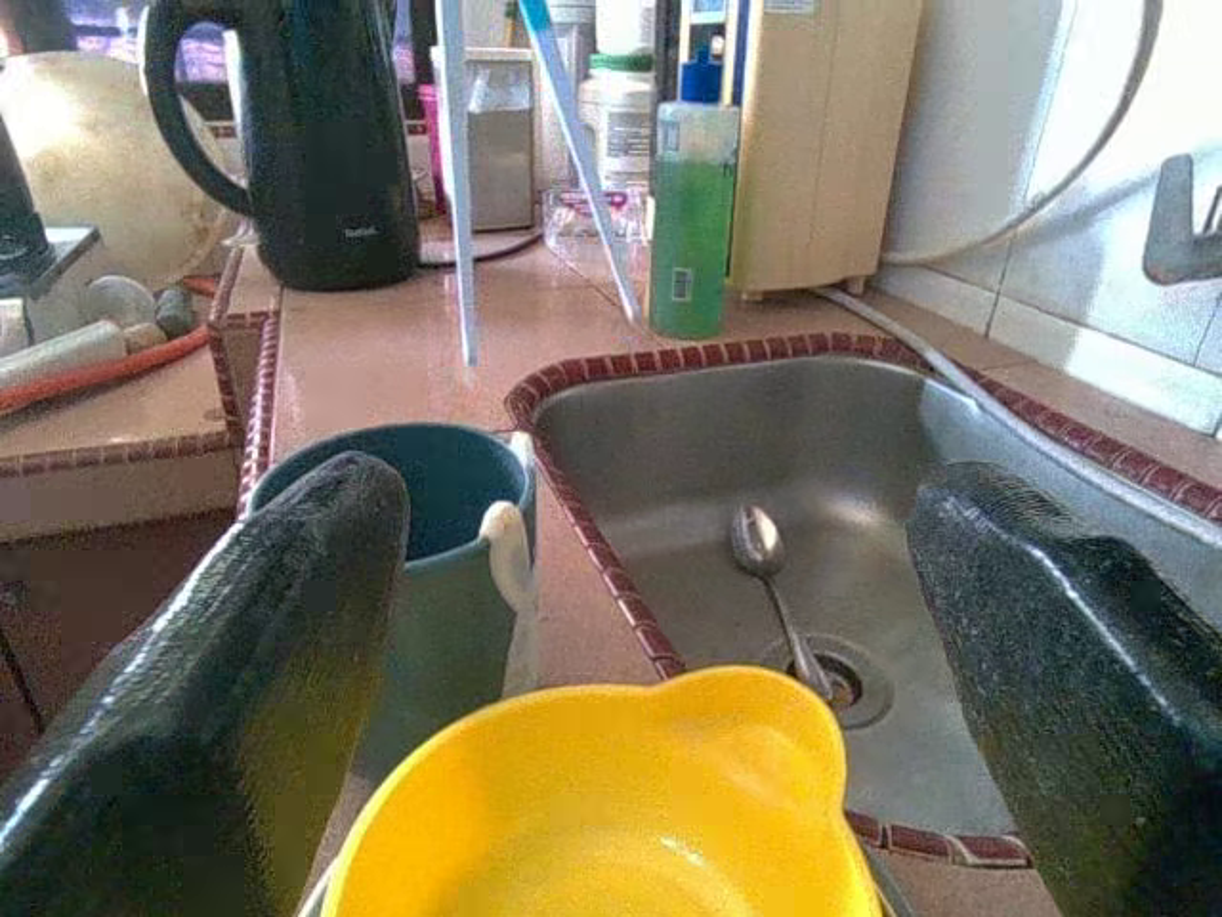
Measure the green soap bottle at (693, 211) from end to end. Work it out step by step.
Real span ≈ 20.2 cm
Edges: (688, 339), (701, 53)
Apparent span = √((701 − 688)² + (339 − 53)²) = 286 px
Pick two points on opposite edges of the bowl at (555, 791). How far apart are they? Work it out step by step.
Real span ≈ 10.4 cm
Edges: (379, 791), (844, 791)
Apparent span = 844 − 379 = 465 px
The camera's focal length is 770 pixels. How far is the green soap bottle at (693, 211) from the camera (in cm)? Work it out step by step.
Distance from the camera = focal length × real span / apparent span = 770 × 20.2 / 286 = 54.4 cm
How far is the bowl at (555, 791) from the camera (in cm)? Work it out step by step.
Distance from the camera = focal length × real span / apparent span = 770 × 10.4 / 465 = 17.2 cm
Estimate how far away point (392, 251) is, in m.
0.702
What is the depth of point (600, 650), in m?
0.297
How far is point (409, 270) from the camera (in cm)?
73.3
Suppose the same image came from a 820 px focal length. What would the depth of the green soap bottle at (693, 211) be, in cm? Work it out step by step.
Distance from the camera = focal length × real span / apparent span = 820 × 20.2 / 286 = 57.9 cm
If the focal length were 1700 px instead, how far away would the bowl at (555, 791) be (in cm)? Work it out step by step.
Distance from the camera = focal length × real span / apparent span = 1700 × 10.4 / 465 = 38.0 cm
